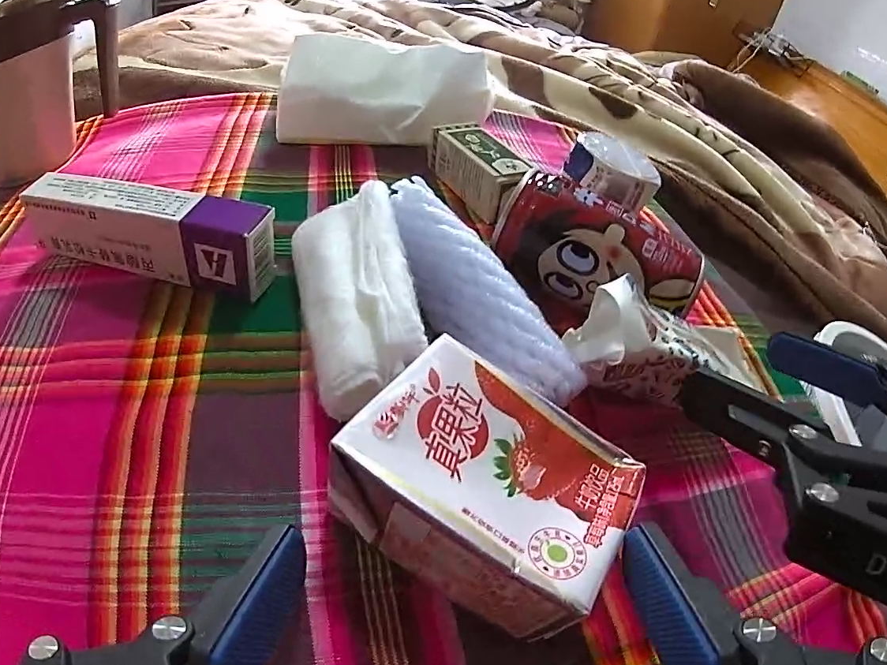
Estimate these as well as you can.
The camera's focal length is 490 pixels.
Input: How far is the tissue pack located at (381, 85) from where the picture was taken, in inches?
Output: 9.6
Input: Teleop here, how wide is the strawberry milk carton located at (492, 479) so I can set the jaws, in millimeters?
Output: 70
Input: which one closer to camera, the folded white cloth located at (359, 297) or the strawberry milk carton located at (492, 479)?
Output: strawberry milk carton
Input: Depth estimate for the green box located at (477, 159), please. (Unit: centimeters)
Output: 22.7
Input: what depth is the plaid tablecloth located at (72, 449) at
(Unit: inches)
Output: 4.7
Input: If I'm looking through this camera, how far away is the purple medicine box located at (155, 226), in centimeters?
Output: 15.1
